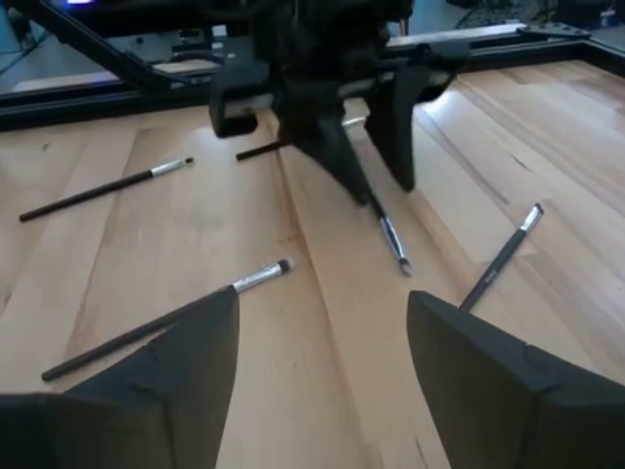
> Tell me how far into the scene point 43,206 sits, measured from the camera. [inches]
12.2 in
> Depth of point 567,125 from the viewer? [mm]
390 mm
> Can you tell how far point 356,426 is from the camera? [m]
0.178 m
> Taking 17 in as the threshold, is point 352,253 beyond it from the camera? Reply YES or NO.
NO
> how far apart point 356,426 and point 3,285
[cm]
22.8 cm
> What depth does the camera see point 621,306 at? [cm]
22.6 cm
